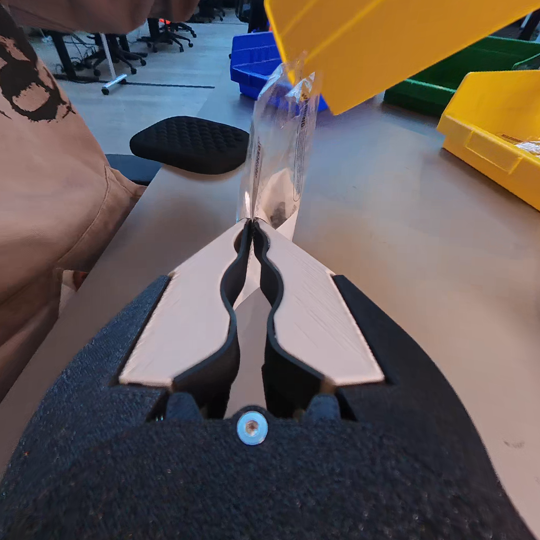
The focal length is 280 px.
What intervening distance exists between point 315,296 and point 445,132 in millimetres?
469

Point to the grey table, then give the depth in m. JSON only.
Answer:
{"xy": [426, 276], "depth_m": 0.265}

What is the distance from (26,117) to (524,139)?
62.8 cm

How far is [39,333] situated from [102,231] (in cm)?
11.0

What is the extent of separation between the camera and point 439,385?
67mm

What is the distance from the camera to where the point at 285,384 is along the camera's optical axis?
7.7 centimetres

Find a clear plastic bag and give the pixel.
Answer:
(279, 147)

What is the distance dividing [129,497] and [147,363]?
0.089 feet

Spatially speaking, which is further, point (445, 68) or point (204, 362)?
point (445, 68)

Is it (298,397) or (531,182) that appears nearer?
(298,397)

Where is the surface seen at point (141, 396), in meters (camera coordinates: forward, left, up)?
(0.061, 0.028, -0.027)

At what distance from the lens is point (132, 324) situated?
0.08 metres

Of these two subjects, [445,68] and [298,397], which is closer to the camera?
[298,397]

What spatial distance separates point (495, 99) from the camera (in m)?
0.42

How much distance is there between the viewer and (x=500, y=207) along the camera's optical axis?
13.71 inches

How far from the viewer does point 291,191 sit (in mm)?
153

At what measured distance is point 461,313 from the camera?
241mm

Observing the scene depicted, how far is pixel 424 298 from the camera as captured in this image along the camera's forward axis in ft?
0.81

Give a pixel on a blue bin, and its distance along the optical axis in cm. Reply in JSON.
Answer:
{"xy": [254, 62], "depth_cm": 57.3}

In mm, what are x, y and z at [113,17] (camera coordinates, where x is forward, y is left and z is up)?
(258, 162, 261)
